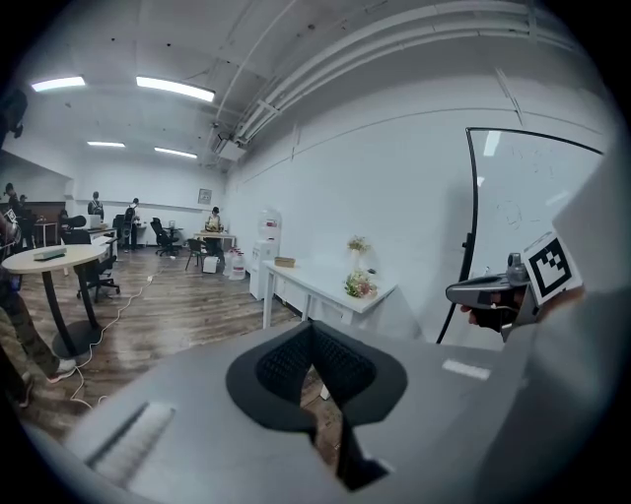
front-most of the white wall at [394, 187], point [231, 162]	the white wall at [394, 187]
est. distance the white wall at [394, 187] to point [299, 290]	149 centimeters
viewer distance to point [326, 150]	154 centimeters
further back: point [175, 292] or point [350, 112]	point [175, 292]
point [325, 231] camera range	153 centimeters
